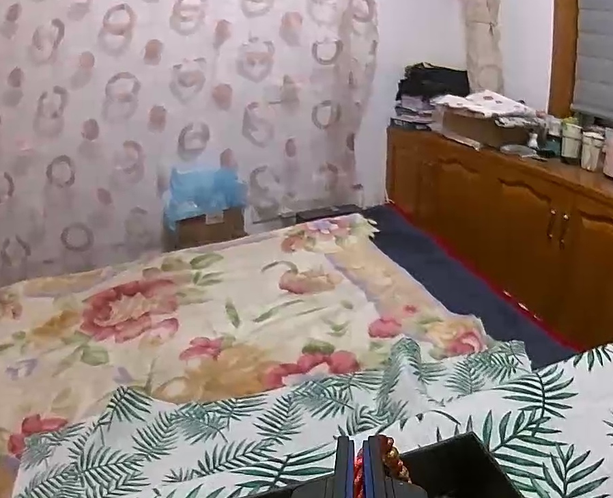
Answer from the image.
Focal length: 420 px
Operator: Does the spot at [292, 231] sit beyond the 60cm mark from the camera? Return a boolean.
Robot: true
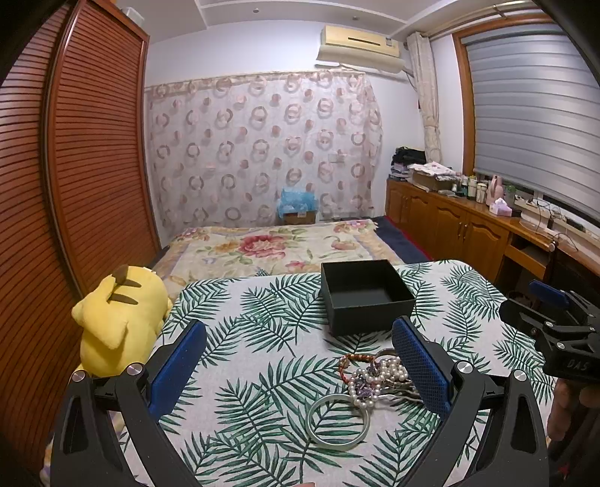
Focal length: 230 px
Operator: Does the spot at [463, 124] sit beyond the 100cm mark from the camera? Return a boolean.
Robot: true
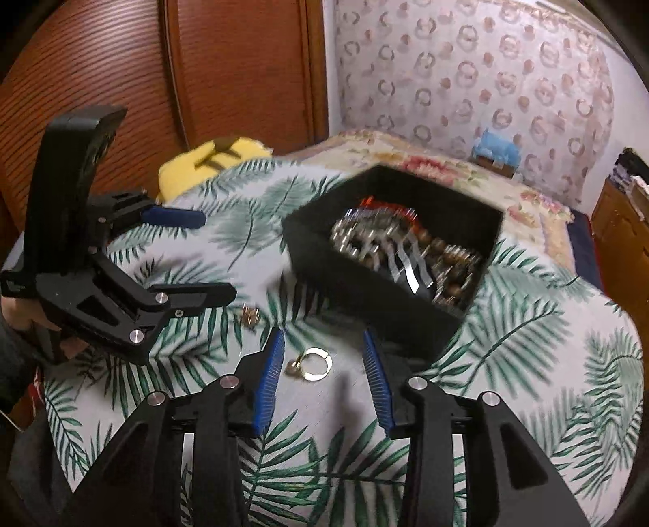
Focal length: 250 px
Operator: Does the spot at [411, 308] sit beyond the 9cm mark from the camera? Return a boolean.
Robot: true
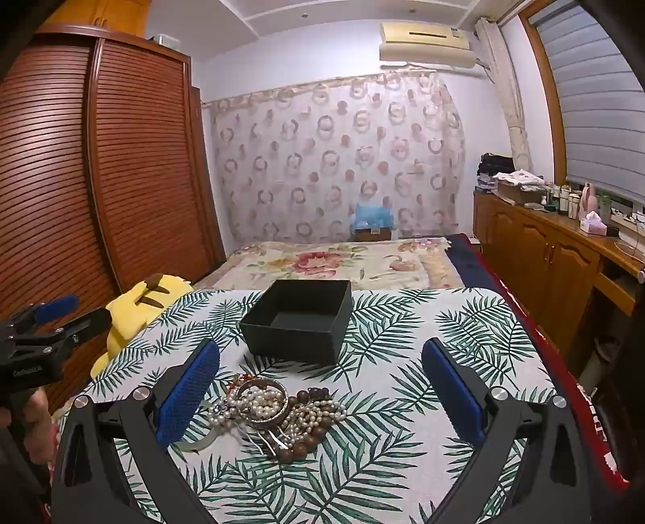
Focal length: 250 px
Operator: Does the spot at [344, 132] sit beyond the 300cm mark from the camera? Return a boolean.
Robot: false
